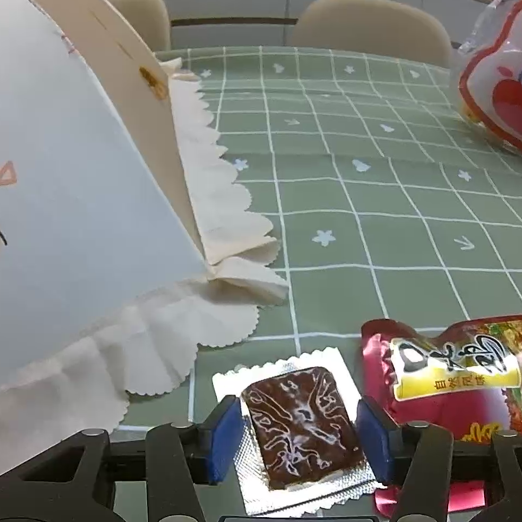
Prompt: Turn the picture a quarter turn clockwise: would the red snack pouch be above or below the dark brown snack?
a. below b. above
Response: a

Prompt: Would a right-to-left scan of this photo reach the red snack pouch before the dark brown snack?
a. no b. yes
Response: b

